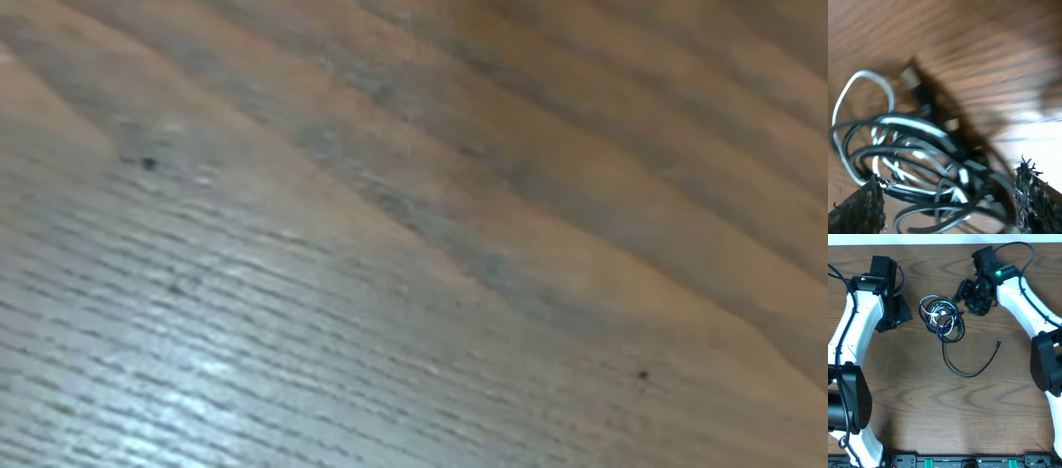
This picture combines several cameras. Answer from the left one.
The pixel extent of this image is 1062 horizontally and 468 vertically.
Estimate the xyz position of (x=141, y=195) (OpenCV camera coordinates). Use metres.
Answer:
(-0.050, -0.007, 0.188)

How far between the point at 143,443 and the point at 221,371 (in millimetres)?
22

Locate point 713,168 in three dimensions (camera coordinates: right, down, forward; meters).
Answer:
(0.058, -0.013, 0.184)

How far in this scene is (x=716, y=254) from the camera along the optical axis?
18.7 cm

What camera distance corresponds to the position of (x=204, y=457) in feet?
0.649

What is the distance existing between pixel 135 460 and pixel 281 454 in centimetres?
2.9

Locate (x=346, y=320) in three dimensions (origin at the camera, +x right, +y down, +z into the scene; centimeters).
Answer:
(-1.3, 1.7, 19.2)

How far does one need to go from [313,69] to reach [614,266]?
0.223 ft

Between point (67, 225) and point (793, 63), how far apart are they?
0.140 metres

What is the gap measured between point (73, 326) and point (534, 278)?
0.090 m

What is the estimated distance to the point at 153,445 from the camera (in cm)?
19.8

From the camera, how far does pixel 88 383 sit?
19.5cm

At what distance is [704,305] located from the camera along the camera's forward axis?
18.9cm

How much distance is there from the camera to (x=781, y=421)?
19.4 centimetres

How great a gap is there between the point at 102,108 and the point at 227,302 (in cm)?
4.2

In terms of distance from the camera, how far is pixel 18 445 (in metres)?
0.198

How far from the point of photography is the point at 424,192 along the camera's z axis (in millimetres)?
187

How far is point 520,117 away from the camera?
18.4 centimetres
